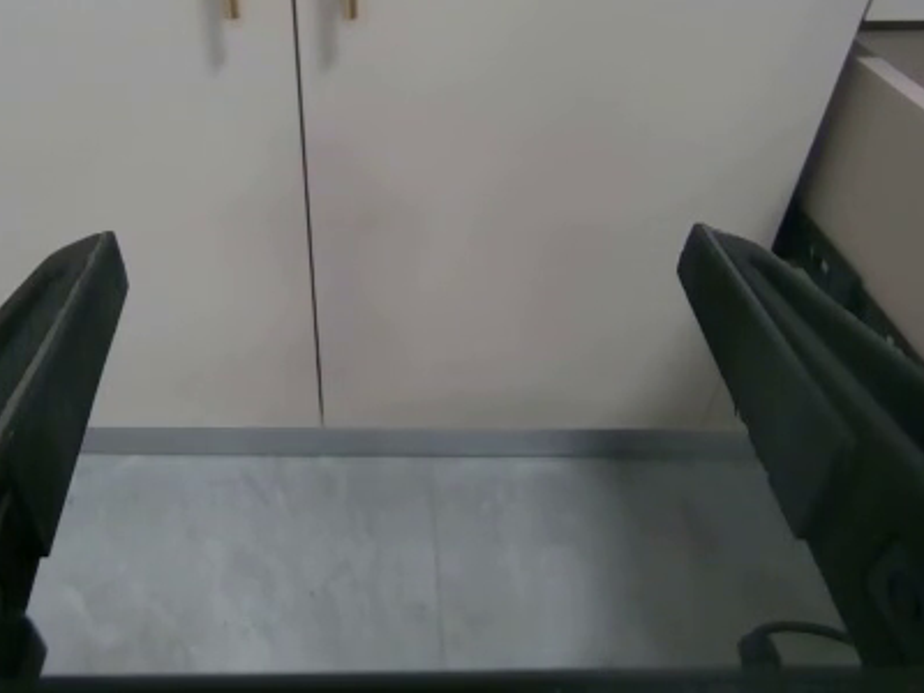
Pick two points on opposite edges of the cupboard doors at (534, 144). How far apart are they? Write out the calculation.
Real span ≈ 37.1 cm
Endpoints: (306, 144), (809, 144)
Span in the image = 809 - 306 = 503 px
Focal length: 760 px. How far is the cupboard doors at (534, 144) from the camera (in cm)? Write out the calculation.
Distance from the camera = focal length × real span / span in the image = 760 × 37.1 / 503 = 56.1 cm
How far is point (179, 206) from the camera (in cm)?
60.2
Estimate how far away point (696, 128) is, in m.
0.547
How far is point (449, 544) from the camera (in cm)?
78.8
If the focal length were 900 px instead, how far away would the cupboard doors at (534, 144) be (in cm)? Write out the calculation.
Distance from the camera = focal length × real span / span in the image = 900 × 37.1 / 503 = 66.4 cm
